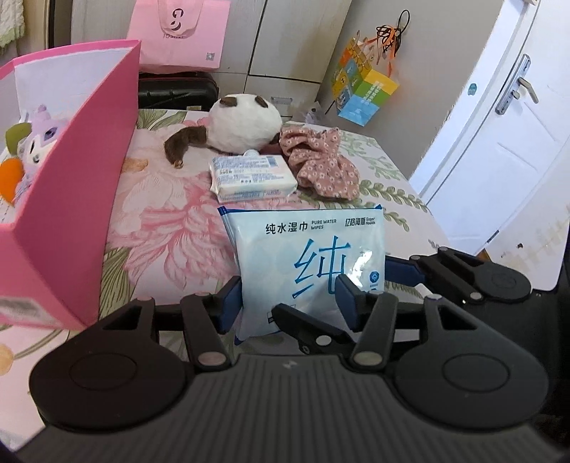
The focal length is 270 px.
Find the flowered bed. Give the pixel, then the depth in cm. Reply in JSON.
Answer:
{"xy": [167, 221], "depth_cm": 20.6}

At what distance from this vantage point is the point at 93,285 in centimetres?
13.6

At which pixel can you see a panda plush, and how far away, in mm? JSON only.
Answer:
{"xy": [246, 120], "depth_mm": 254}

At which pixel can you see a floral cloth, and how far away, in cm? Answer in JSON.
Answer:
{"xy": [320, 167], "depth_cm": 25.7}

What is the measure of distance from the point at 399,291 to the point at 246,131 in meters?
0.217

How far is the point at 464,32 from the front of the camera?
0.431 meters

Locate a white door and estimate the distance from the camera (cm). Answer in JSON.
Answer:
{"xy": [499, 142], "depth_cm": 62.7}

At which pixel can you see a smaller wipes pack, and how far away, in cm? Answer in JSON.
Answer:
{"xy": [253, 176], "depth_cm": 24.0}

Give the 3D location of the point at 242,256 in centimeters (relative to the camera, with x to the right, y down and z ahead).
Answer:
(-2.4, 1.9, 13.8)

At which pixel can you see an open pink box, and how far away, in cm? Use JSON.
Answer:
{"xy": [71, 199], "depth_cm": 10.6}

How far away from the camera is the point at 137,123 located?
28.4 cm

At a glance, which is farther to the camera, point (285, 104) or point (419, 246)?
point (285, 104)

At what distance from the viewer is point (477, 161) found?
0.680 meters

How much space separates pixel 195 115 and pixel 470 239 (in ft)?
4.287

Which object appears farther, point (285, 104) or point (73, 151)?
point (285, 104)

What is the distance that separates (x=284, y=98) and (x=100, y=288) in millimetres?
1091

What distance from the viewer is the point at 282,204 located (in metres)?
0.259

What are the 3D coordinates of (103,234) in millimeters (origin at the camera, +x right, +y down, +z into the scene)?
(-141, 11, 167)

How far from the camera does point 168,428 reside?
1.42 inches

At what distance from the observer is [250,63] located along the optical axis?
88.4 cm

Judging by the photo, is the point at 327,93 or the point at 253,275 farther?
the point at 327,93

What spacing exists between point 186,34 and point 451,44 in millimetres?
749

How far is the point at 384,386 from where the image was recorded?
0.164ft
